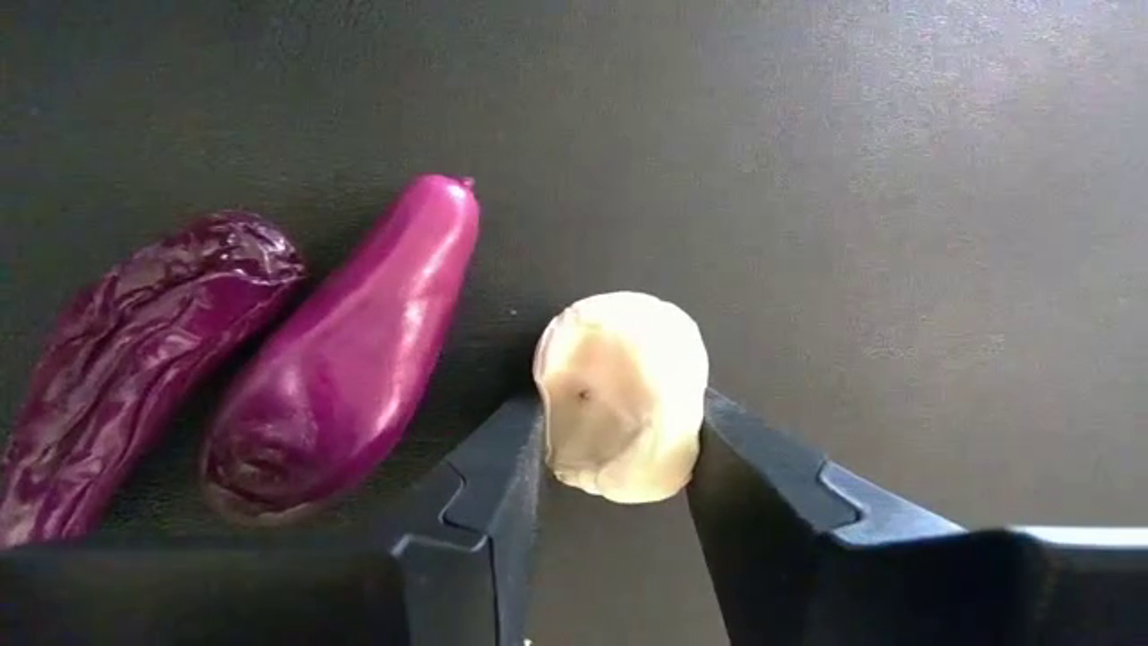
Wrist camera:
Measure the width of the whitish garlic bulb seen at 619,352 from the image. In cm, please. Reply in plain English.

About 2.6 cm.

